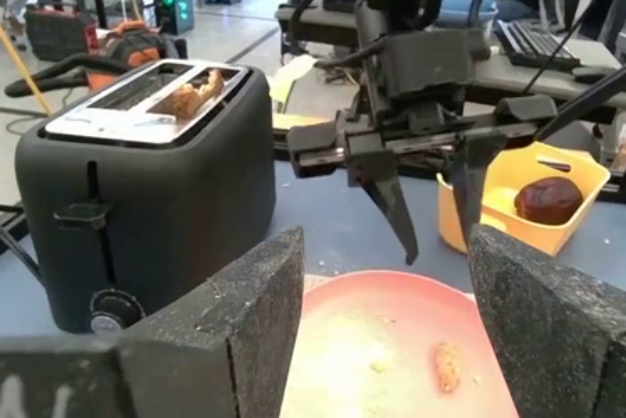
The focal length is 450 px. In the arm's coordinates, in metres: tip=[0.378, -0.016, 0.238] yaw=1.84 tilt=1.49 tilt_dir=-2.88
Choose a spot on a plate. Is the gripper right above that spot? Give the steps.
Plate: pixel (381, 315)
Going straight down, the gripper lands: below the image
Error right in the image ≈ 0.034 m
Error up in the image ≈ 0.218 m
Image right, in the arm's axes = (cos(yaw), sin(yaw)) = (cos(1.84), sin(1.84)) = (-0.266, 0.964)
Image up, in the arm's axes = (-sin(yaw), cos(yaw)) = (-0.964, -0.266)
Move = error right · image right + error up · image up = 0.034 · (-0.266, 0.964) + 0.218 · (-0.964, -0.266) = (-0.219, -0.025) m
Target = tip + move = (0.378, -0.016) + (-0.219, -0.025) = (0.159, -0.041) m
Length of the move = √((-0.219)² + (-0.025)²) = 0.220 m
Lined up (within 0.02 m)? 0.220 ≥ 0.02, so no
